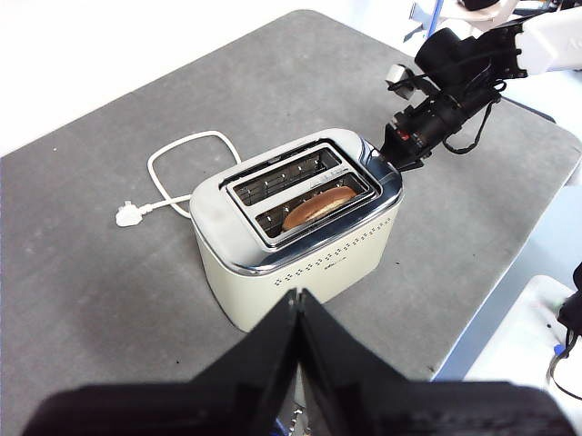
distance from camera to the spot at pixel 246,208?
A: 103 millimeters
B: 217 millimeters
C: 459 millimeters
C: 459 millimeters
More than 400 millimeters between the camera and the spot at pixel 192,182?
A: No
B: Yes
B: Yes
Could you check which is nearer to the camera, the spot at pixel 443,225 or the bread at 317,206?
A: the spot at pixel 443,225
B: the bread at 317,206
B: the bread at 317,206
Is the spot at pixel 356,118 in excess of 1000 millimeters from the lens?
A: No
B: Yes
A: No
